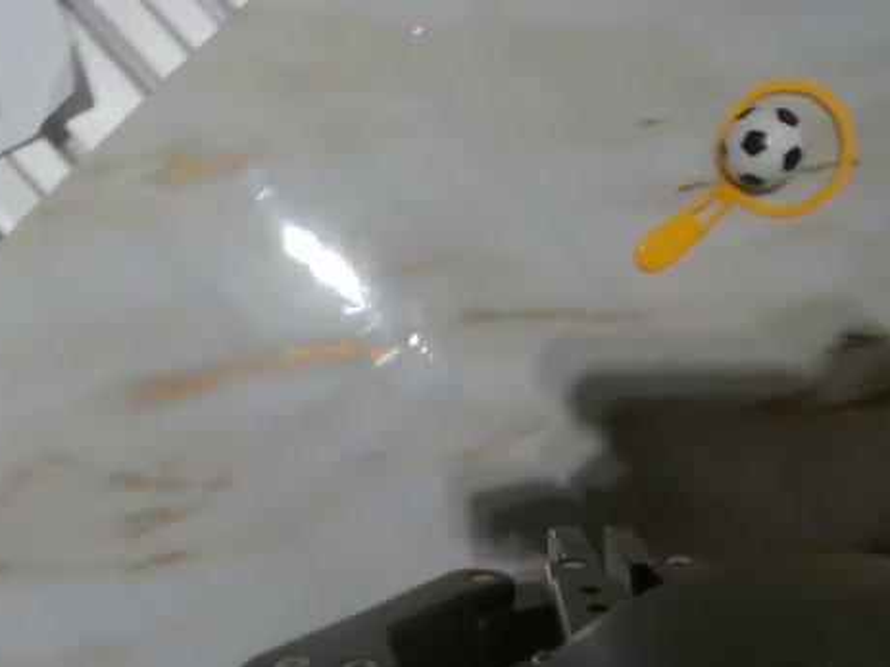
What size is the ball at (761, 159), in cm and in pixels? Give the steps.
True span ~ 3.5 cm
Edge pixels: (761, 106), (761, 191)
Span in pixels = 191 - 106 = 85 px
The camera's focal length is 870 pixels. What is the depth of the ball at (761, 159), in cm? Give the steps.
Depth = focal length * true span / span in pixels = 870 * 3.5 / 85 = 35.8 cm
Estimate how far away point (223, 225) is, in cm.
39.0
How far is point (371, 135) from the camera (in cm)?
39.1
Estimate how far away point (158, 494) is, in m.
0.391
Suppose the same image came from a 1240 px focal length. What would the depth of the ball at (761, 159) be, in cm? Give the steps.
Depth = focal length * true span / span in pixels = 1240 * 3.5 / 85 = 51.1 cm
